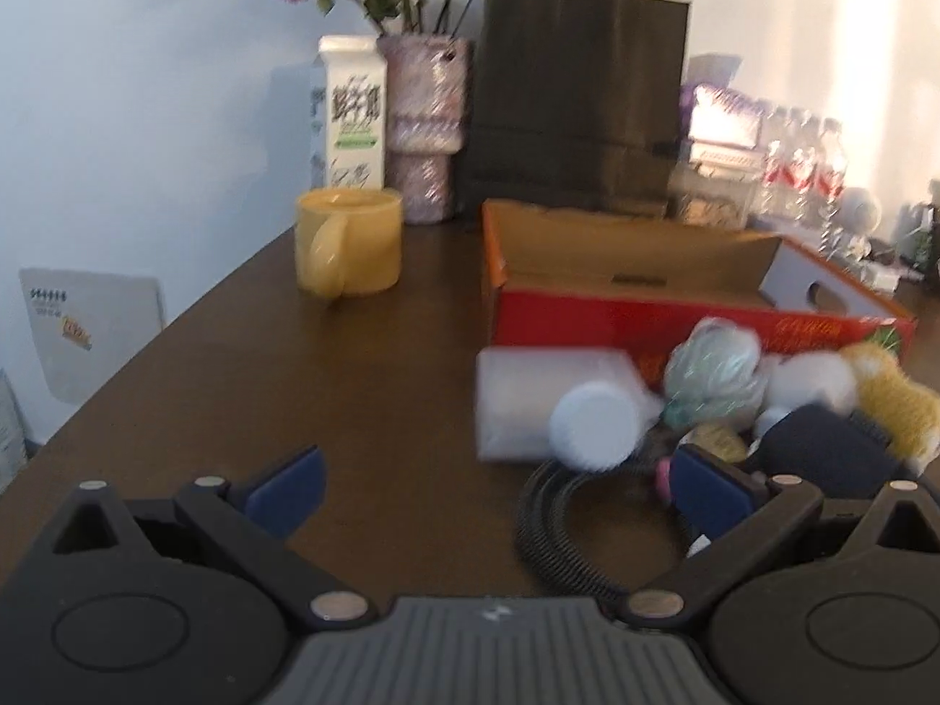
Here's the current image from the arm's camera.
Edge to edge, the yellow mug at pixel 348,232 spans 92 millimeters.
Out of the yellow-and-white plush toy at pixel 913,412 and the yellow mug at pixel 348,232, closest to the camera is the yellow-and-white plush toy.
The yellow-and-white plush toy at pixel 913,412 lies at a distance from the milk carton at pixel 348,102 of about 603 millimeters.
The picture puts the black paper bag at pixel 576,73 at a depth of 604 millimeters.
